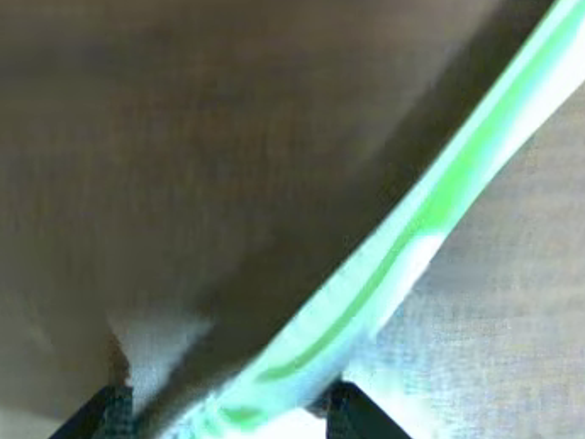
The segment joining the toothbrush at pixel 468,165 and the point at 255,399 has a length of 5.3 cm.
The segment joining the point at 131,343 and the point at 284,95 has a length of 4.8 cm.
The segment joining the point at 92,388 and the point at 516,75 has a length of 8.5 cm.
The segment joining the point at 473,14 and the point at 300,183 has a length of 3.5 cm.
Relative to the camera, the point at 255,399 sits at a depth of 9.7 cm.
